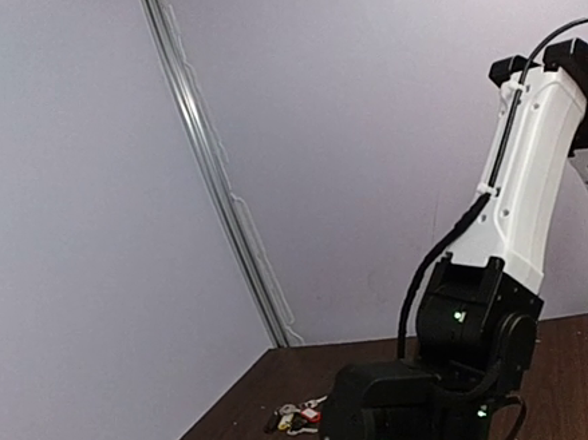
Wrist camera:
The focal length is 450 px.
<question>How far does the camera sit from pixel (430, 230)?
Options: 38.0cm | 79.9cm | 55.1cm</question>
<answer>79.9cm</answer>
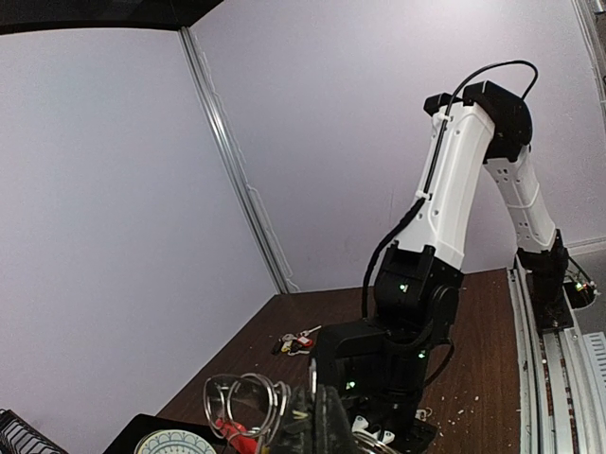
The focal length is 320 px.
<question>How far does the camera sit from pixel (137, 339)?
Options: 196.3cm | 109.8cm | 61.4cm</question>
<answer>61.4cm</answer>
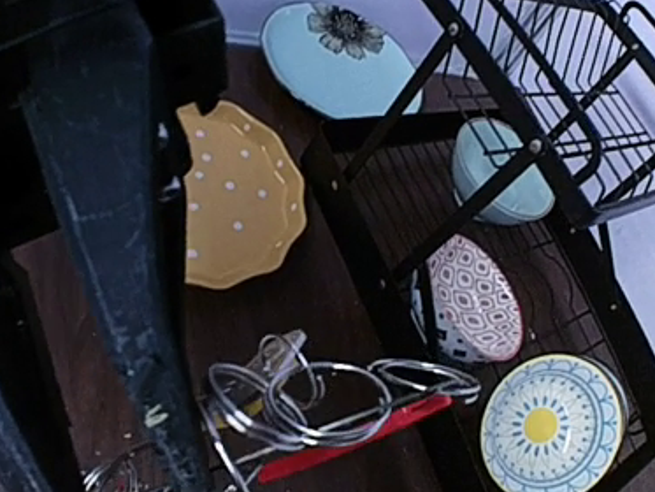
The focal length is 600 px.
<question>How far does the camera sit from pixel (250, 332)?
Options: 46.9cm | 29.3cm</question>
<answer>46.9cm</answer>
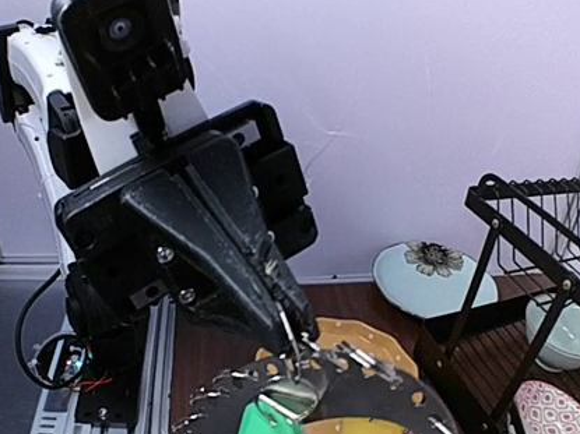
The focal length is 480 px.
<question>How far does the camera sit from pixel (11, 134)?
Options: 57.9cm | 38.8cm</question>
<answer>57.9cm</answer>
